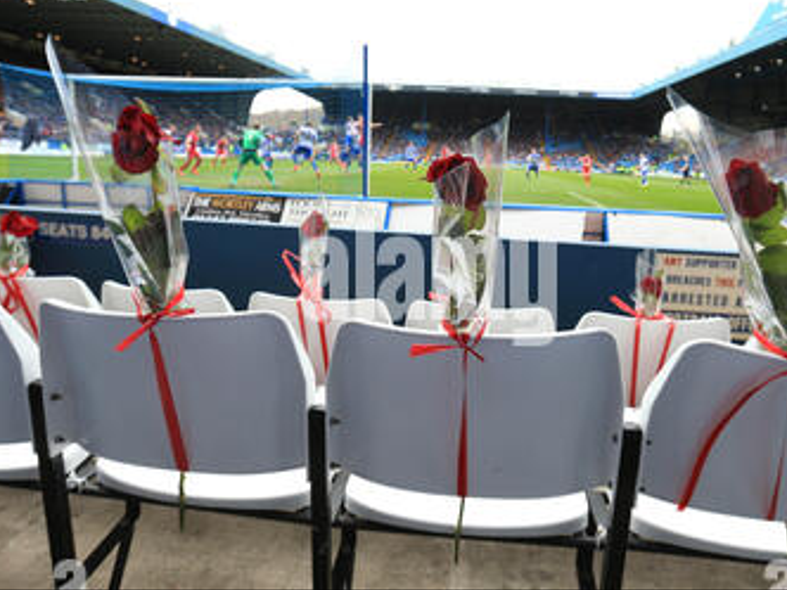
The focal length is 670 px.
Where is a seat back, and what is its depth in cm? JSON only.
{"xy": [506, 411], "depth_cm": 93.9}
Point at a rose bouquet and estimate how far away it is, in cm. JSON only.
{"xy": [133, 214], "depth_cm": 109.5}
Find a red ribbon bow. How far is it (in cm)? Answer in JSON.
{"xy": [743, 401], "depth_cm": 90.8}
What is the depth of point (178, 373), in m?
1.004
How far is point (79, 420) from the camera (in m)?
1.080
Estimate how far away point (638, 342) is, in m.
1.502
